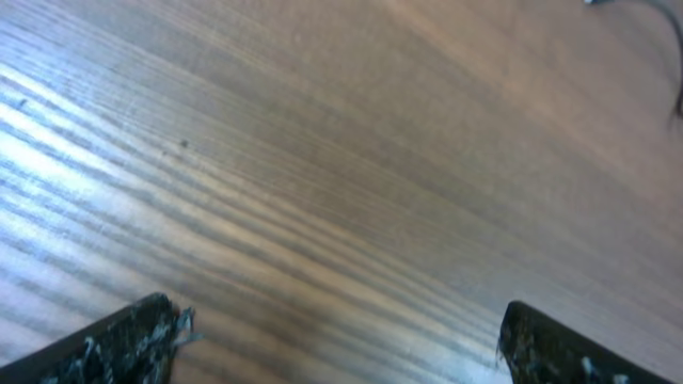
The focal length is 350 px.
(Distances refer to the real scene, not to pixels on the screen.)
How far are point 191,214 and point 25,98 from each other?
5.7cm

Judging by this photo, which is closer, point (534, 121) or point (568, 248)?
point (568, 248)

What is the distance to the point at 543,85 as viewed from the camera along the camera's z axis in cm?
21.8

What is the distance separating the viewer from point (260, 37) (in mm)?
140

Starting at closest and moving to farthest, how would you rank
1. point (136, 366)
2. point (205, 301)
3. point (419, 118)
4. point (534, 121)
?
point (136, 366)
point (205, 301)
point (419, 118)
point (534, 121)

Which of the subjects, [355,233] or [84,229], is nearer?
[84,229]

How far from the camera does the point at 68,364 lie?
2.37 inches

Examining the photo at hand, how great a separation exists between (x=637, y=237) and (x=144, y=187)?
10.57 inches

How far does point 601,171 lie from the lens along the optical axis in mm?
217

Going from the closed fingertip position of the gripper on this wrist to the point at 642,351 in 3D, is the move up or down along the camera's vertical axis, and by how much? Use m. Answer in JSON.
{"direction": "down", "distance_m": 0.051}

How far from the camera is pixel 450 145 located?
0.548 ft

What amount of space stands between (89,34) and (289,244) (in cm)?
9.6

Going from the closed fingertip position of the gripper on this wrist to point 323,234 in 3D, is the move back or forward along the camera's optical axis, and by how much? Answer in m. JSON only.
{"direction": "forward", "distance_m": 0.031}

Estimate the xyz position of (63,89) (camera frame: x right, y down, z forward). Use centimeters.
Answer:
(-8.5, -3.2, 10.5)

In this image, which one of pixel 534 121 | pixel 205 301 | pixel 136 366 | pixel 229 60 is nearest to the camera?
pixel 136 366

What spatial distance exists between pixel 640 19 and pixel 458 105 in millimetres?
286

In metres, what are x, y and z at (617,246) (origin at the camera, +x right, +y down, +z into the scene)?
(0.162, 0.031, 0.201)

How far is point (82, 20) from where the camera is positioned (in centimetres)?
11.3

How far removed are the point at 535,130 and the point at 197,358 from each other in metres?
0.203

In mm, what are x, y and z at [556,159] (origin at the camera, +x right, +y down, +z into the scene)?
(125, -20, 200)

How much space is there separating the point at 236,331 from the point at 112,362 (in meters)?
0.038

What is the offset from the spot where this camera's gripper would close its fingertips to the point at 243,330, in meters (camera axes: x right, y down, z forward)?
(-0.029, 0.008, 0.011)

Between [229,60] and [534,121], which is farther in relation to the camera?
[534,121]

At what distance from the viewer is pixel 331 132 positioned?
0.141 m

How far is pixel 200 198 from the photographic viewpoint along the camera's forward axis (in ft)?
0.368

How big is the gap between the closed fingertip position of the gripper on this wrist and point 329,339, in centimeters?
2.6

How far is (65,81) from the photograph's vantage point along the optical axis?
0.346 feet
